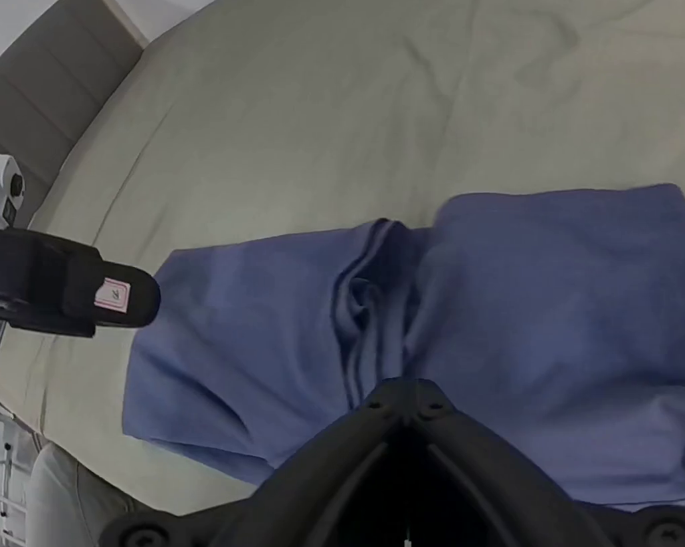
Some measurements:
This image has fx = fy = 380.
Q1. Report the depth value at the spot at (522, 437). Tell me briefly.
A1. About 15 centimeters from the camera.

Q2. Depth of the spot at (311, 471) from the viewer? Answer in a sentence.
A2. I'd estimate 7 centimeters.

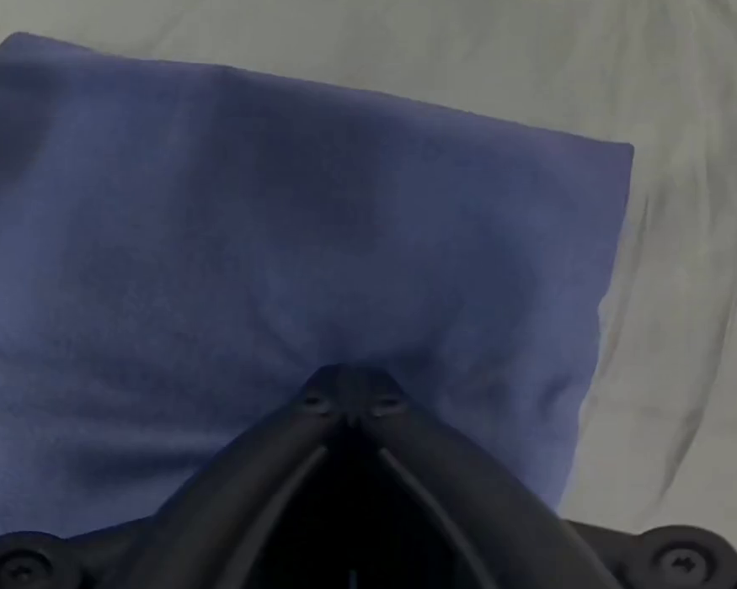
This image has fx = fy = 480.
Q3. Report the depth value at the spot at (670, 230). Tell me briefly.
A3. About 13 centimeters from the camera.

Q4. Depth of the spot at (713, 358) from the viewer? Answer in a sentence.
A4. I'd estimate 12 centimeters.

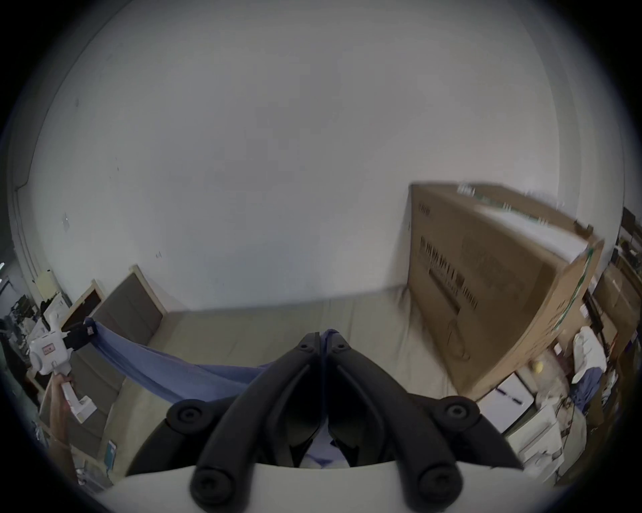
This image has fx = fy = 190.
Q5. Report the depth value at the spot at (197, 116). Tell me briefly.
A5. About 48 centimeters from the camera.

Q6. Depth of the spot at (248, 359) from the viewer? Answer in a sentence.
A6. I'd estimate 63 centimeters.

